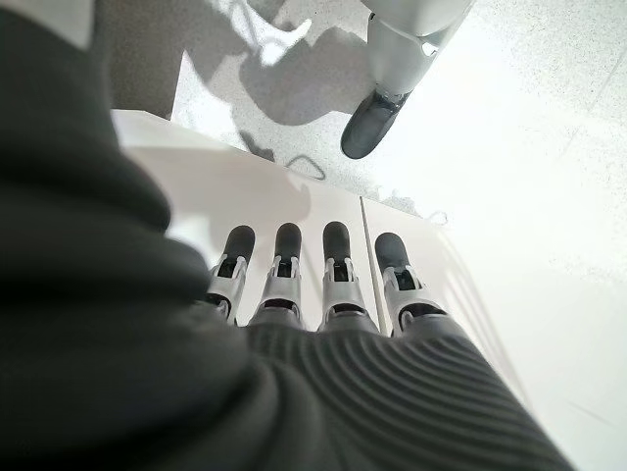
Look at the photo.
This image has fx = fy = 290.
Depth of the spot at 345,183 from the viewer? A rough figure will do. Say it as you would aloud.
fifty-four centimetres

Depth of the spot at 318,164 from the viewer? A rough figure will do. Say it as you would aloud.
fifty-three centimetres

Depth of the spot at 443,101 from the viewer? A rough figure will do. Say it as you would aloud.
forty-seven centimetres

Depth of the spot at 430,149 from the viewer? A rough figure will do. Say it as you would aloud.
fifty centimetres

Depth of the spot at 155,65 from the viewer? A rough figure will do. Say it as you would aloud.
fifty-four centimetres

Depth of the spot at 405,197 from the viewer? A rough figure will do. Say it as you would aloud.
fifty-three centimetres

Give the depth of the spot at 506,28 relative to the camera. A rough figure will do. Say it as you would aloud.
forty-three centimetres

